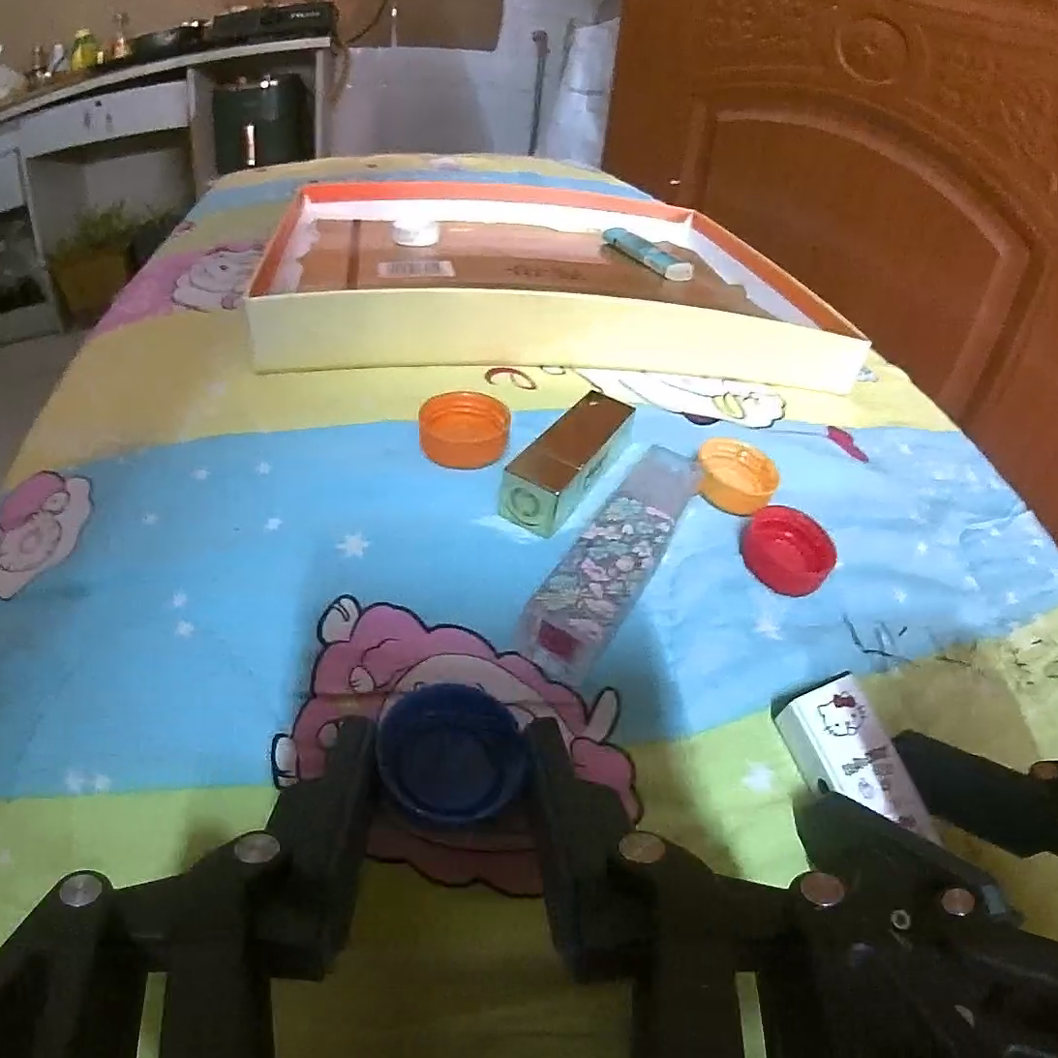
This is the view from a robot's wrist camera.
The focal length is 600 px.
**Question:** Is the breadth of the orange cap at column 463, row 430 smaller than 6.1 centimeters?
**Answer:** yes

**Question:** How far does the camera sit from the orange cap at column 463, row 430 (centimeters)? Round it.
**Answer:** That's 19 centimeters.

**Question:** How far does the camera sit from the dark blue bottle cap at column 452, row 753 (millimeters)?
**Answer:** I'd say 120 millimeters.

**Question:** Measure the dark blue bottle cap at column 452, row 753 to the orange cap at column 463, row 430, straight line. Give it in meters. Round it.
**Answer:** Around 0.11 meters, point to point.

